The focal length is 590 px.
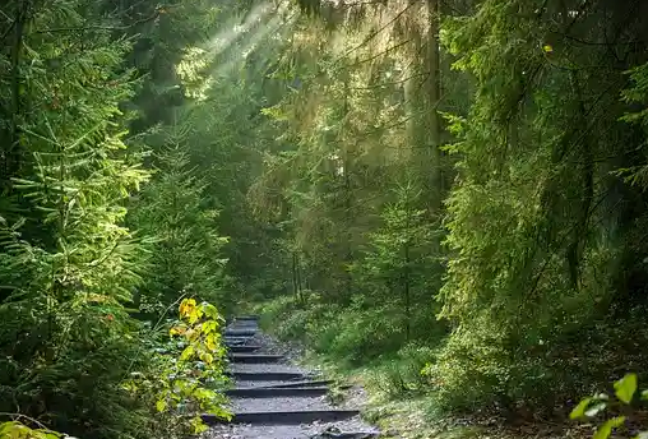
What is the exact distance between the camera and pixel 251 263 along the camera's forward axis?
61.1 feet

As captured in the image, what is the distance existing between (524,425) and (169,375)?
3.11 m

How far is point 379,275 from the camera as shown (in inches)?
361

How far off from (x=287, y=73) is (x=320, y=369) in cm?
577

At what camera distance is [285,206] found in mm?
12517

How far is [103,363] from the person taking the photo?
424 cm

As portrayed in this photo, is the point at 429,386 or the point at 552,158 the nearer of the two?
the point at 552,158

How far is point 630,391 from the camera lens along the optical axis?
1.93m

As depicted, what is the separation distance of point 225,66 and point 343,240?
13.8ft

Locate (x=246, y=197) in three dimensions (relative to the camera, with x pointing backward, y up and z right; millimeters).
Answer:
(-12441, 470, -1635)

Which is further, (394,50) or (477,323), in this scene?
(394,50)

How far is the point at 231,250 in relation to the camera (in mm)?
16063

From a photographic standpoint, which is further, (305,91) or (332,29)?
(305,91)

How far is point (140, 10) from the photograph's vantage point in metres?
8.95

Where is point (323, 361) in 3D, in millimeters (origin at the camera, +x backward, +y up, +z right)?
(-11406, -2769, -15)

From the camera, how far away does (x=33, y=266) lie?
423 cm

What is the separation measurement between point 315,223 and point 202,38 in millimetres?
4149

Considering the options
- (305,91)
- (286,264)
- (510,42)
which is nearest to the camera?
(510,42)

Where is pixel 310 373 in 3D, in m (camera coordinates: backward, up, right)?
(-10.61, -2.79, -0.25)

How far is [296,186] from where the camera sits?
13366 millimetres

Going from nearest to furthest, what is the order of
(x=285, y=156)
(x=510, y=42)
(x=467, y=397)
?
(x=510, y=42), (x=467, y=397), (x=285, y=156)

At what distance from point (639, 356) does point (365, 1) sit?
4266 millimetres

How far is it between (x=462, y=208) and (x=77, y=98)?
3576 millimetres
